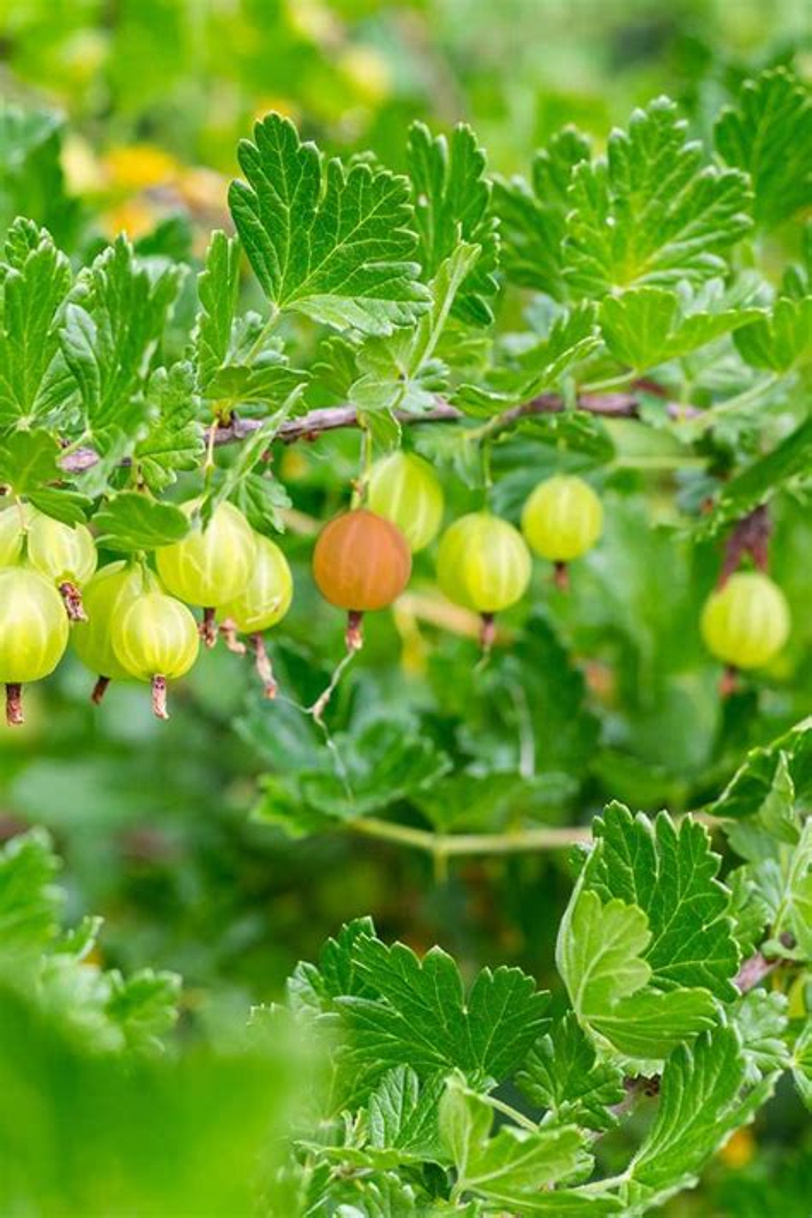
how far away is the green leaf at pixel (326, 233) from the ripening gooseberry at pixel (101, 620)
In millimeters, please. Format: JSON
=> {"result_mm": 75}
From this photo, how wide is the green leaf at pixel (326, 233) (millimeters)? Format: JSON
=> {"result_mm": 29}
Roughly how long would you say the striped gooseberry at pixel (261, 605) is (millimeters)? Format: JSON
=> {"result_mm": 27}
If I'm looking through this camera, how far away is the green leaf at pixel (326, 233) (millimeters)? Format: JSON
=> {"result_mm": 374}
Need to know how long the green leaf at pixel (326, 233) is before moving on. In millimeters, please. Format: JSON
=> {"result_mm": 41}
What is the real-world size of the ripening gooseberry at pixel (101, 620) at its longest (millimeters)? Format: JSON
=> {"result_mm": 23}
